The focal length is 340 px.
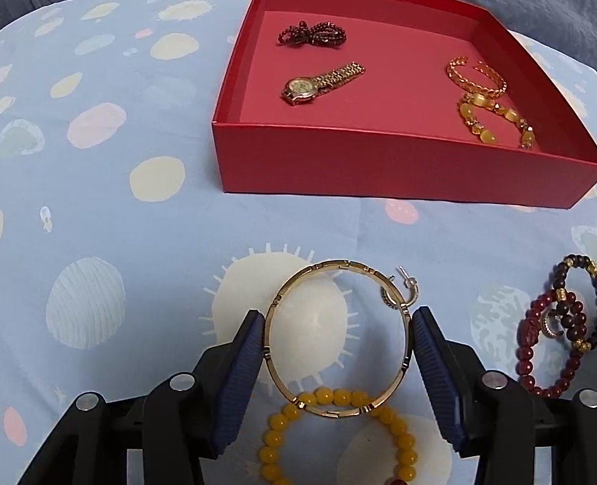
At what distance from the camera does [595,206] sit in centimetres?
19.7

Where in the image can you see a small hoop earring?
(389, 298)

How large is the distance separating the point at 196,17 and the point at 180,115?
0.550 feet

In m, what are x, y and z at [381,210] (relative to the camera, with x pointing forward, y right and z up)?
(0.179, 0.044, 0.017)

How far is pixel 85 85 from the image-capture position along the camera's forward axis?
0.224 metres

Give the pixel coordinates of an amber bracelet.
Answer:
(494, 118)

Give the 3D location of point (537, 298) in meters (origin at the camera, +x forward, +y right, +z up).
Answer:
(0.158, 0.134, -0.034)

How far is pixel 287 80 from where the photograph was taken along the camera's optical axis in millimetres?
231

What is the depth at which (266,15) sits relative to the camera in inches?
11.14

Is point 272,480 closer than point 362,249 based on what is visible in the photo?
Yes

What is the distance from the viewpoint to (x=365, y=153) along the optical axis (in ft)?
0.496

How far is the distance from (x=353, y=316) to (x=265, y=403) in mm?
55

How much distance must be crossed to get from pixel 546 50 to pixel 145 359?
59.7 cm

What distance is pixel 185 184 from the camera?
0.180 metres

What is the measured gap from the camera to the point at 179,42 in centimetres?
25.7

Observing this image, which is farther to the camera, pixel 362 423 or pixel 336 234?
pixel 336 234

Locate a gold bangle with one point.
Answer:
(340,338)

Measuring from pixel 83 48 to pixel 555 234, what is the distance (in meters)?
0.446

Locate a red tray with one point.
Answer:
[391,168]

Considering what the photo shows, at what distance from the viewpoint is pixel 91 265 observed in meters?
0.153

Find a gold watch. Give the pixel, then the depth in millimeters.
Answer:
(319, 83), 222 millimeters

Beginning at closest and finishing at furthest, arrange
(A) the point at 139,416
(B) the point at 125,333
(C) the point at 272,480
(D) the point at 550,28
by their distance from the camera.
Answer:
(A) the point at 139,416
(C) the point at 272,480
(B) the point at 125,333
(D) the point at 550,28

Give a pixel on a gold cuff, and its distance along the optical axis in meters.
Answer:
(477, 78), 0.263 meters
